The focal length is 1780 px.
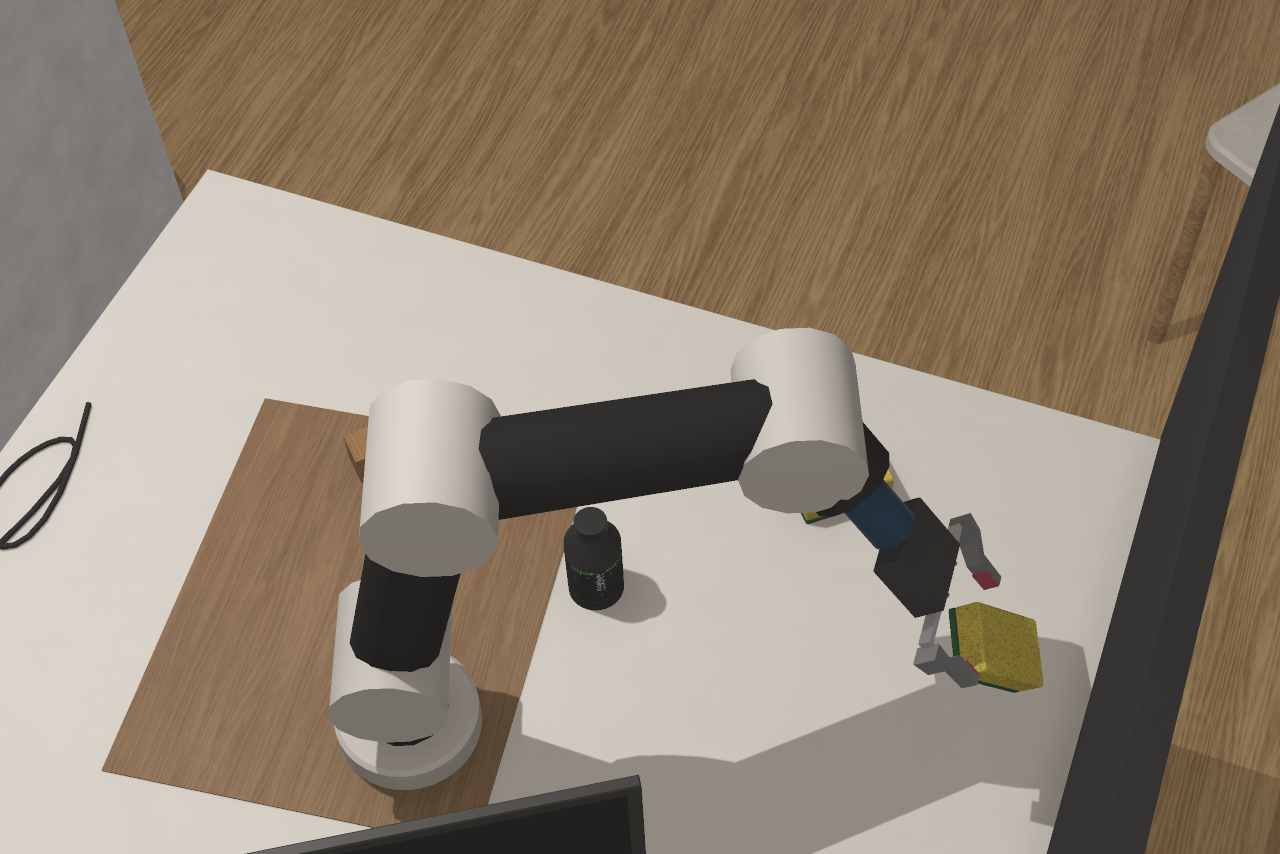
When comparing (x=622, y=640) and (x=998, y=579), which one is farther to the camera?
(x=622, y=640)

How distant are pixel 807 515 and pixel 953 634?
0.862 feet

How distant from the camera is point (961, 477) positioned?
1.730m

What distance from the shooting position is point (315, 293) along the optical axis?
189.3cm

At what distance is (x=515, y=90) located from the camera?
332.1 cm

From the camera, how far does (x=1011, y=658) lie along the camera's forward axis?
1468mm

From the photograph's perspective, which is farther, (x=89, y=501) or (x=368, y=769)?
(x=89, y=501)

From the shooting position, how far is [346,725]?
146.9cm

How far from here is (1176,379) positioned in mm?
2880

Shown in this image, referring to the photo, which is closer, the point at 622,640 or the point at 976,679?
the point at 976,679

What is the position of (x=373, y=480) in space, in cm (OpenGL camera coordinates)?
(-18.5, -3.7, -123.6)

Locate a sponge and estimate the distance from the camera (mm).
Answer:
[997, 646], 1457 mm

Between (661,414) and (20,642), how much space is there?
72.0 centimetres

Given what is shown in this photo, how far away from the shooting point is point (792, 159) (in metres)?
3.195

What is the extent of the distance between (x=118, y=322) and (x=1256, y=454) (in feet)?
5.835

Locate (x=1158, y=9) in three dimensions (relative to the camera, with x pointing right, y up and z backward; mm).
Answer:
(993, 799, -3402)

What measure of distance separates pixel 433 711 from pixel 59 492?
1.715ft

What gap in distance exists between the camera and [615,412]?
1.293m
